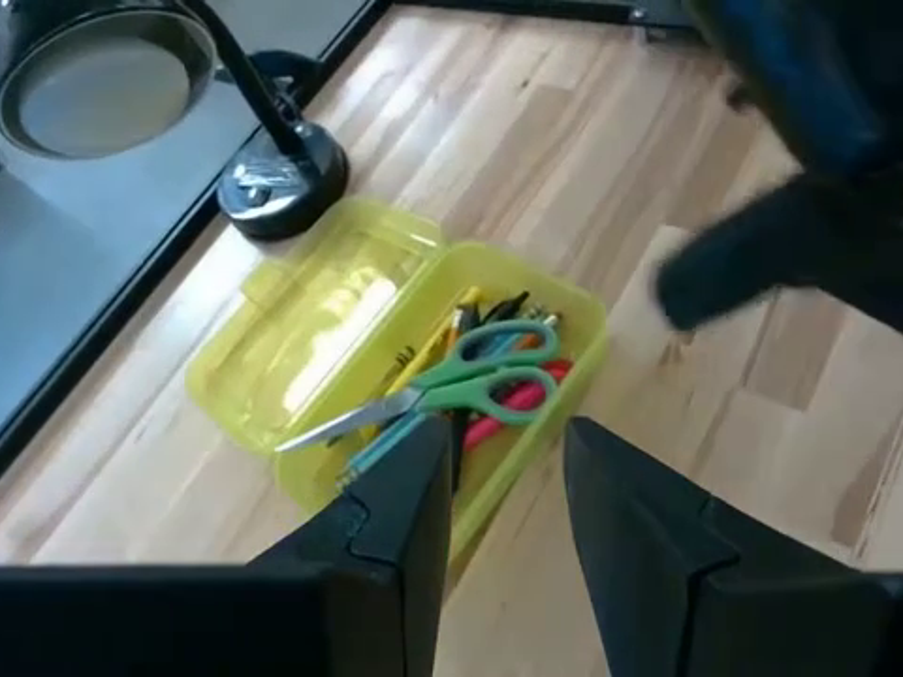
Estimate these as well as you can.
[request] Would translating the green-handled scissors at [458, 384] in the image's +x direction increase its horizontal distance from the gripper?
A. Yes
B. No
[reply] B. No
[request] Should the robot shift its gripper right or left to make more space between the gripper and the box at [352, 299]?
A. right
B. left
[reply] A. right
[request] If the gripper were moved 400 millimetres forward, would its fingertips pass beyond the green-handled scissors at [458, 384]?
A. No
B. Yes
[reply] B. Yes
